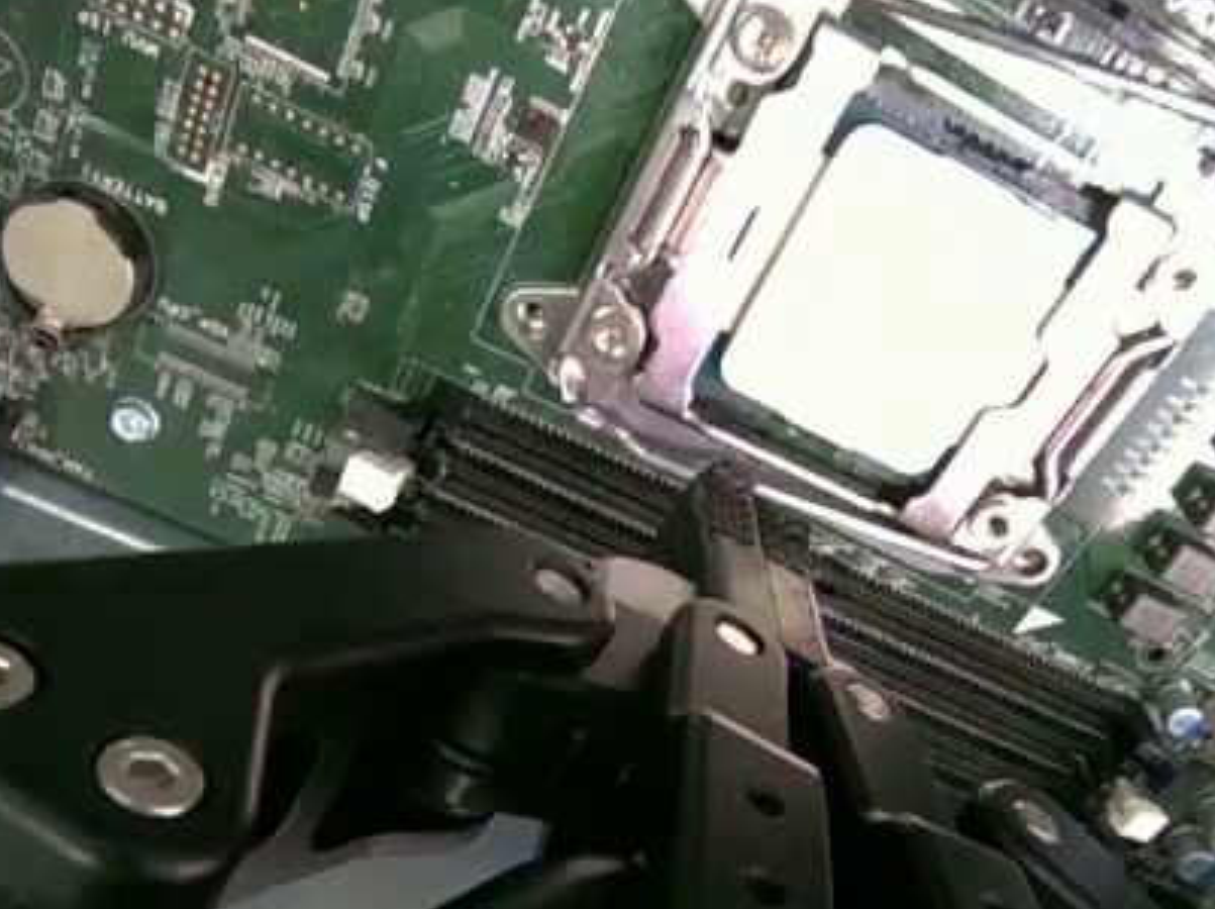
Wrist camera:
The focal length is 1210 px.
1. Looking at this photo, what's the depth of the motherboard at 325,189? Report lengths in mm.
178 millimeters
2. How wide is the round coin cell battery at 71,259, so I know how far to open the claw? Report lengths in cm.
2.3 centimeters
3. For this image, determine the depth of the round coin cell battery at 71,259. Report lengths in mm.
179 millimeters
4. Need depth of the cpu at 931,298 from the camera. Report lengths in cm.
17.4 centimeters
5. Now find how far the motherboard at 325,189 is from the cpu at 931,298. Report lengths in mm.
91 millimeters
